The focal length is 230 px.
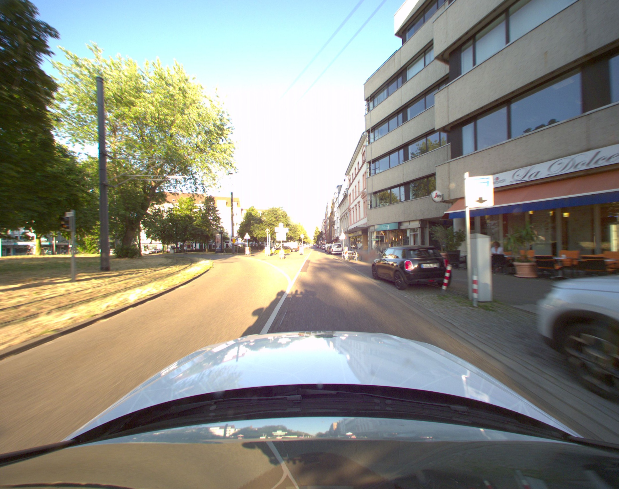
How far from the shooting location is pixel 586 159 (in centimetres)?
767

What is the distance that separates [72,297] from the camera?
757cm

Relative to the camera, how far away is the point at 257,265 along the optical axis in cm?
1844

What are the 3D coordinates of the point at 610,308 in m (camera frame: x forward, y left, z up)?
(2.15, -2.75, -0.60)

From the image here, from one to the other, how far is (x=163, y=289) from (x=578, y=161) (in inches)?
593

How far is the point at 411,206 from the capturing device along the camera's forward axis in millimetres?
22388

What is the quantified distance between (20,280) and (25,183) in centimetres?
491

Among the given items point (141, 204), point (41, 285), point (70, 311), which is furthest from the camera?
point (141, 204)

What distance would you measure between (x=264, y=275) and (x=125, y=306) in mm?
6501

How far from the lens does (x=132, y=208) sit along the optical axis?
22.3 m

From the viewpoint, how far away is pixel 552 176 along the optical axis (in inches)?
334

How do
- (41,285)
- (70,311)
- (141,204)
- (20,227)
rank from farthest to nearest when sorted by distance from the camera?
(141,204), (20,227), (41,285), (70,311)

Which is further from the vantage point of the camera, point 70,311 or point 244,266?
point 244,266

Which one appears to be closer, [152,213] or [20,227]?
[20,227]

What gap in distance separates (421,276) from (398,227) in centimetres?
1835

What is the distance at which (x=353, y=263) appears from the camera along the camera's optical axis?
19.0 m

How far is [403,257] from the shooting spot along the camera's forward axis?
7618 millimetres

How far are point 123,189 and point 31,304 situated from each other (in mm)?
21235

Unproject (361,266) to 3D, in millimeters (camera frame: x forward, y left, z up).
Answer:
(16128, -3354, -1604)

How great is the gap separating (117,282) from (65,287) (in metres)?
1.85

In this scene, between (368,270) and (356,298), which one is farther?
(368,270)

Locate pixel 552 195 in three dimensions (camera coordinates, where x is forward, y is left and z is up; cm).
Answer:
(792, -815, 160)

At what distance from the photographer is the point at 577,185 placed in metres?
7.67
